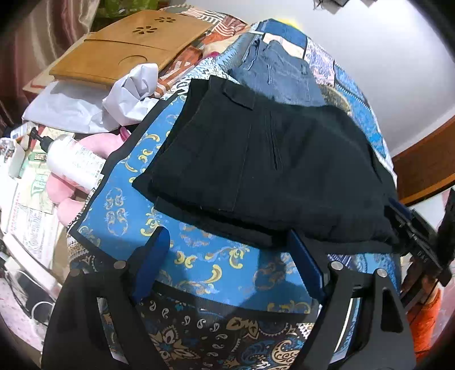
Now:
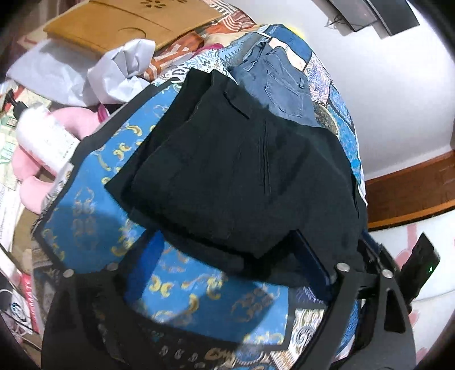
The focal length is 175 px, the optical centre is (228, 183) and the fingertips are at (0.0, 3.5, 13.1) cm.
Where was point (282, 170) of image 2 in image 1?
[291, 149]
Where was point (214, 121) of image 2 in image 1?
[218, 116]
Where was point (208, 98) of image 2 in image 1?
[209, 99]
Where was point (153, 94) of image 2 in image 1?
[163, 107]
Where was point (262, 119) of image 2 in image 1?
[266, 109]
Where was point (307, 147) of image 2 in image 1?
[314, 125]
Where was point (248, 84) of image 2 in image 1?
[250, 81]
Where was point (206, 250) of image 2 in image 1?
[224, 226]
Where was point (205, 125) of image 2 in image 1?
[209, 123]
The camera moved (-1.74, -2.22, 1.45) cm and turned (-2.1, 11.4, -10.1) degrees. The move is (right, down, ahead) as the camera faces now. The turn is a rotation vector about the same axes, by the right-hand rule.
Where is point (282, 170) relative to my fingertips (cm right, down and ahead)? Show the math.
In image 1: (291, 149)
Lens distortion: too large to triangulate
Depth by eye ≈ 16.8 cm
Right of the camera = (x − centre x) × depth ÷ focal length = (282 − 228) × 16.8 ÷ 175 = 5.2 cm
Down from the camera = (y − centre y) × depth ÷ focal length = (170 − 183) × 16.8 ÷ 175 = -1.2 cm
Offset = (right, down, depth) − fingertips = (5.2, -1.2, 16.8) − (0.0, 3.5, 13.1) = (5.2, -4.7, 3.7) cm
Between the fingers? no
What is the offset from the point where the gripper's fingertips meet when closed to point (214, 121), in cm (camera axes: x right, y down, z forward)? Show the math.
In image 1: (218, 116)
Lens distortion: small
Without the rotation = (218, 116) rotated by (2.1, -11.4, 10.1) degrees = (195, 103)
Disparity in x = 195 − 214 = -19 px
Pixels from centre = 195 − 228 = -33 px
Depth = (focal length × move right − pixels from centre × move ahead) ÷ disparity = (175 × (-1.74) − (-33) × 1.45) ÷ (-19) = (-304.5 − (-47.85)) ÷ (-19) = -256.65 ÷ (-19) = 13.5 cm
Right of the camera ≈ -1.2 cm
Down from the camera ≈ -5.0 cm
Offset = (right, down, depth) − fingertips = (-1.2, -5.0, 13.5) − (0.0, 3.5, 13.1) = (-1.2, -8.5, 0.4) cm
Between the fingers? no
